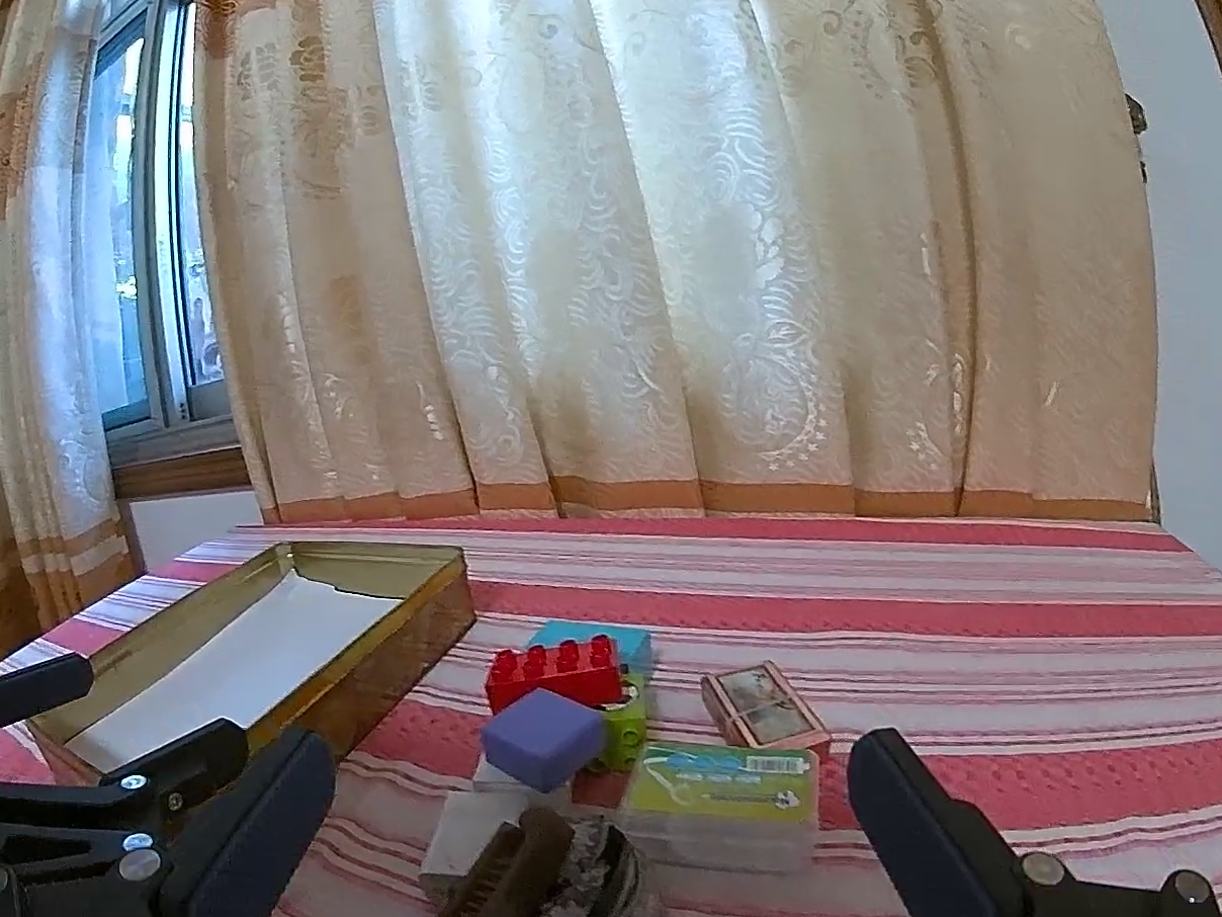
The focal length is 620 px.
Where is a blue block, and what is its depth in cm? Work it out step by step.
Position in the image: (540, 739)
Edge pixels: (502, 770), (584, 706)
Apparent size = √((584 - 502)² + (770 - 706)²) = 104 px
True size ≈ 4.3 cm
Depth = focal length × true size / apparent size = 620 × 4.3 / 104 = 25.6 cm
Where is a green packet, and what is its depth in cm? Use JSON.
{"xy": [675, 780], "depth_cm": 23.4}
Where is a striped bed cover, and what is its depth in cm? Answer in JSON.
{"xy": [1079, 679], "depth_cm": 27.9}
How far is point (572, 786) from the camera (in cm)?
27.2
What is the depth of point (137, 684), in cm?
35.0
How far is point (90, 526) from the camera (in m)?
0.828
